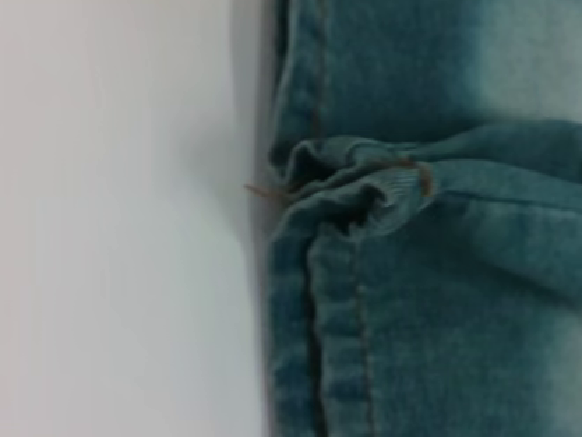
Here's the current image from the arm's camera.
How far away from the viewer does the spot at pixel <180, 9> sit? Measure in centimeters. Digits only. 23.0
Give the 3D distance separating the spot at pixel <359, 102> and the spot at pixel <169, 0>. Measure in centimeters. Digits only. 6.2
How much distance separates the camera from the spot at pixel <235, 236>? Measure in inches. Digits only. 8.7
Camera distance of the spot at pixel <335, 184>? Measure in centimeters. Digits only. 21.3
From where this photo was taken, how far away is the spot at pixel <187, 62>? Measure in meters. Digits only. 0.228
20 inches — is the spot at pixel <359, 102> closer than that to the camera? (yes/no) Yes.
